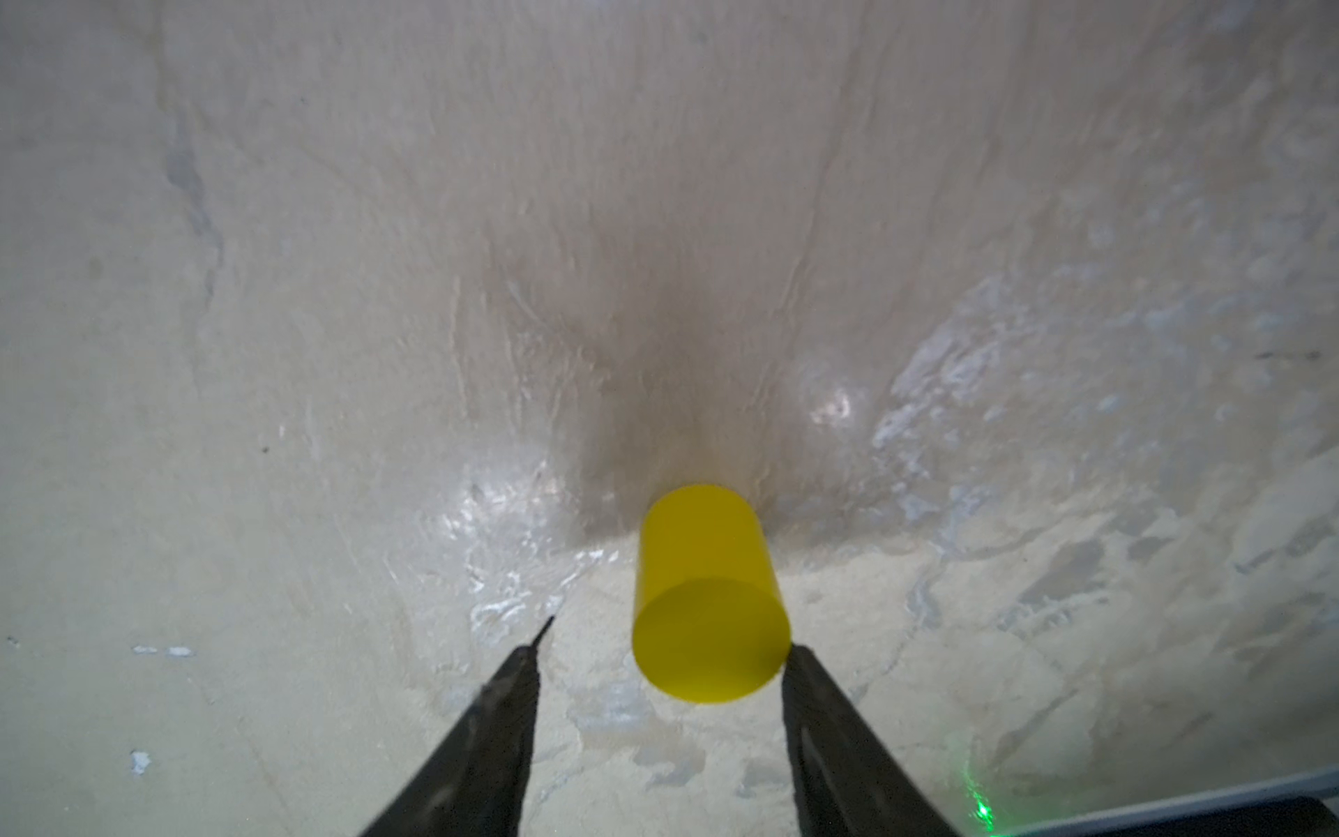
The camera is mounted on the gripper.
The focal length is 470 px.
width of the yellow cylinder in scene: 2.7cm.
